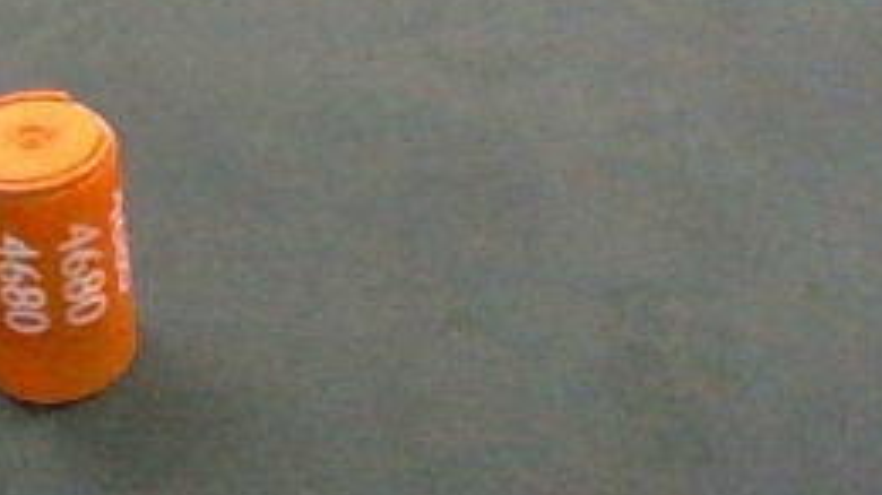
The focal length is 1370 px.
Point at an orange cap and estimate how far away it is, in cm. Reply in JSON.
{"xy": [42, 245], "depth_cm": 36.1}
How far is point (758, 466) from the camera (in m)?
0.381
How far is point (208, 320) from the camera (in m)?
0.426
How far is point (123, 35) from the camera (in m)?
0.580
